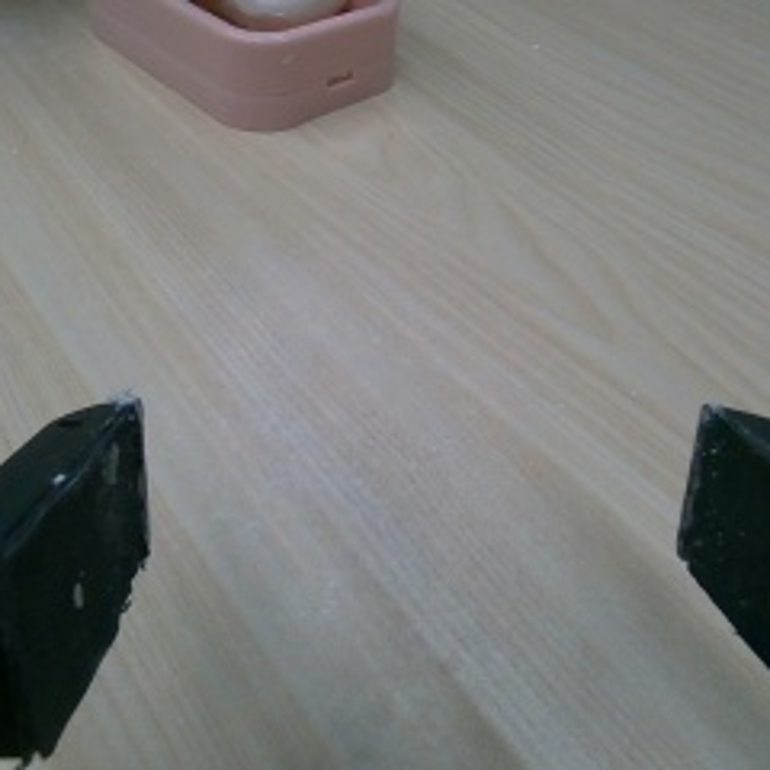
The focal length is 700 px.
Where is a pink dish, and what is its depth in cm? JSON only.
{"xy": [255, 56], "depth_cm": 24.0}
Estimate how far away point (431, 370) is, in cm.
18.8
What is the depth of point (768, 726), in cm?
13.6
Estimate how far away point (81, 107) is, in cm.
25.7
